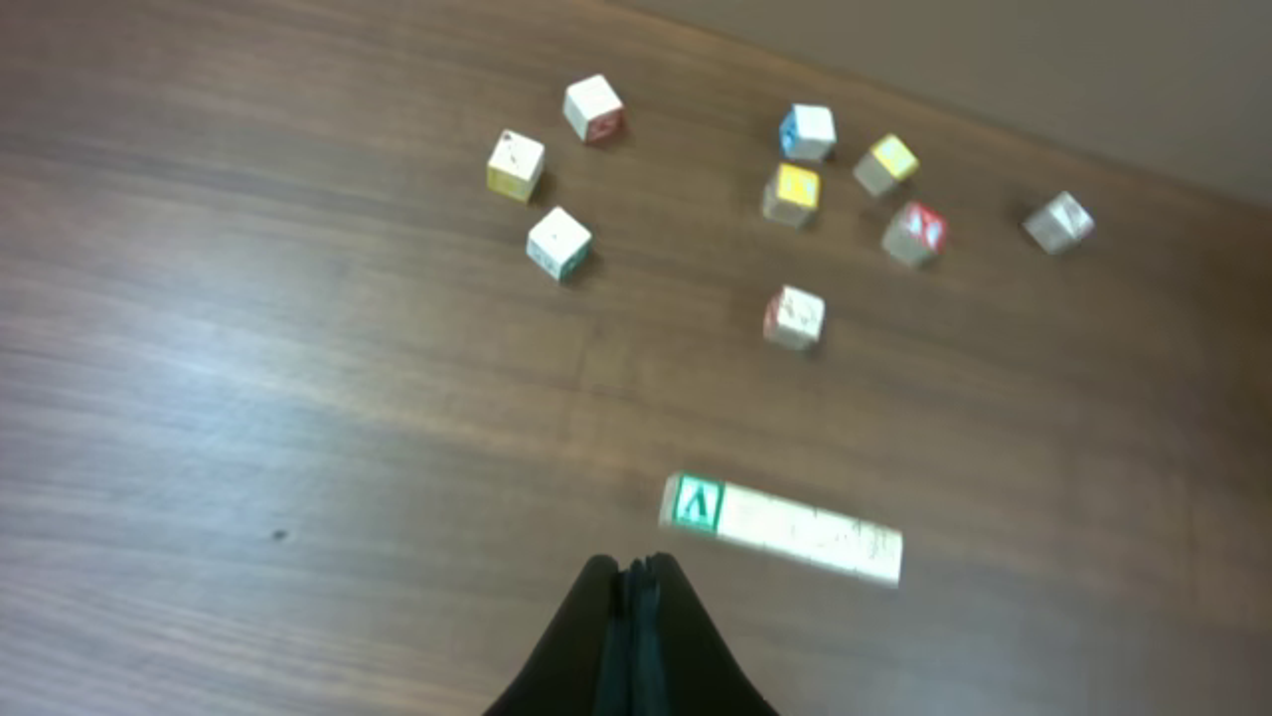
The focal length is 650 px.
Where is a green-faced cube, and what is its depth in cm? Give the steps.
Location: (559, 245)
Edges: (538, 222), (579, 263)
Apparent size = sqrt((579 - 538)**2 + (263 - 222)**2) = 58 px
Real size ~ 3.8 cm
Depth = focal length * real size / apparent size = 650 * 3.8 / 58 = 42.6 cm
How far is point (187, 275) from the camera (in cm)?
40.0
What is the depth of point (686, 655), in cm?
6.4
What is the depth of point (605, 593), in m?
0.079
